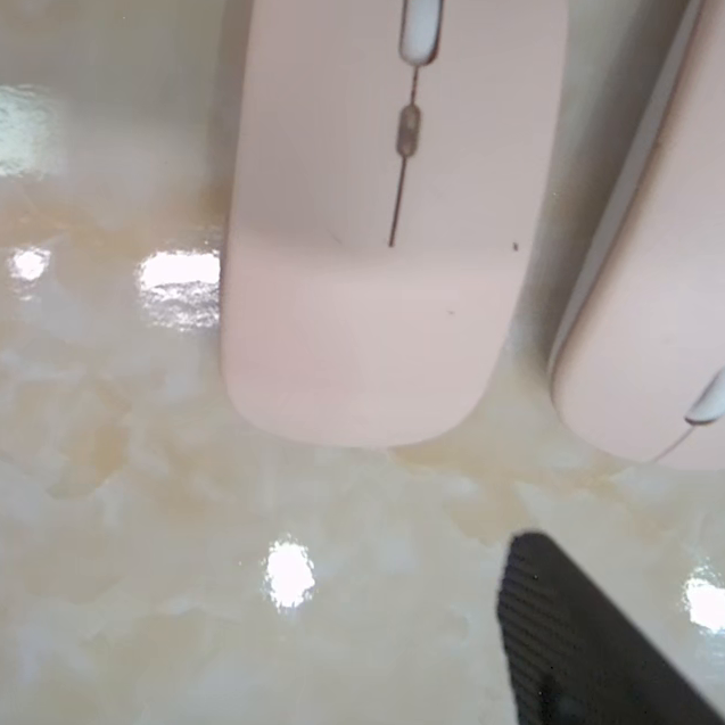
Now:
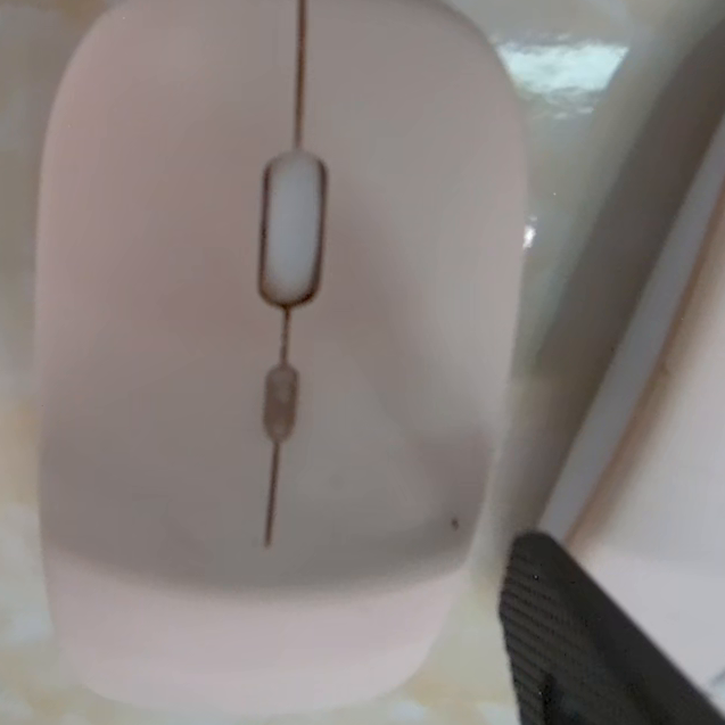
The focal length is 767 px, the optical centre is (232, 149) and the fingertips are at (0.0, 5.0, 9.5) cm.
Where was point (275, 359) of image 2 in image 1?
[407, 100]
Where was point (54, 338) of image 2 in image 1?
[263, 85]
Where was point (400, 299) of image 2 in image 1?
[488, 68]
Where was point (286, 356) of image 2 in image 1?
[414, 99]
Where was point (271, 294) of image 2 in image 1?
[406, 56]
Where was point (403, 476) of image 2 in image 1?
[484, 204]
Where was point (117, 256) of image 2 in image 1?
[309, 29]
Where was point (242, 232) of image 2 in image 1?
[389, 14]
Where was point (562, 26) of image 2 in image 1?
out of view
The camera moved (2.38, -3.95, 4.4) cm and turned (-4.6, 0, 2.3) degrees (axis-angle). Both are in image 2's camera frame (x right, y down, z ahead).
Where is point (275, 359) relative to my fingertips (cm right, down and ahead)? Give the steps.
Match in image 1: (407, 100)
Lens distortion: small
Corrected for the turn = (407, 100) rotated by (4.6, 0, -2.3) degrees = (405, 31)
Parallax in y = 31 - 359 = -328 px
Pixels from centre = 31 - 149 = -118 px
Depth = (focal length * move down - pixels from centre * move ahead) / parallax = (767 * (-3.95) - (-118) * 4.4) / (-328) = (-3029.65 - (-519.2)) / (-328) = -2510.45 / (-328) = 7.7 cm
Right of the camera = (x - centre x) * depth / focal length = (275 - 232) * 7.7 / 767 = 0.4 cm
Down from the camera = (y - centre y) * depth / focal length = (359 - 149) * 7.7 / 767 = 2.1 cm
From the fingertips = (right, down, depth) - fingertips = (0.4, 2.1, 7.7) - (0.0, 5.0, 9.5) = (0.4, -2.9, -1.8) cm
Between the fingers? no
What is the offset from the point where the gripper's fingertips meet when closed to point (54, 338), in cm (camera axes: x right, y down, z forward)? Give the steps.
Match in image 1: (263, 85)
Lens distortion: small
Corrected for the turn = (263, 85) rotated by (4.6, 0, -2.3) degrees = (259, 21)
Parallax in y = 21 - 338 = -317 px
Pixels from centre = 21 - 149 = -128 px
Depth = (focal length * move down - pixels from centre * move ahead) / parallax = (767 * (-3.95) - (-128) * 4.4) / (-317) = (-3029.65 - (-563.2)) / (-317) = -2466.45 / (-317) = 7.8 cm
Right of the camera = (x - centre x) * depth / focal length = (54 - 232) * 7.8 / 767 = -1.8 cm
Down from the camera = (y - centre y) * depth / focal length = (338 - 149) * 7.8 / 767 = 1.9 cm
From the fingertips = (right, down, depth) - fingertips = (-1.8, 1.9, 7.8) - (0.0, 5.0, 9.5) = (-1.8, -3.1, -1.7) cm
Between the fingers? no
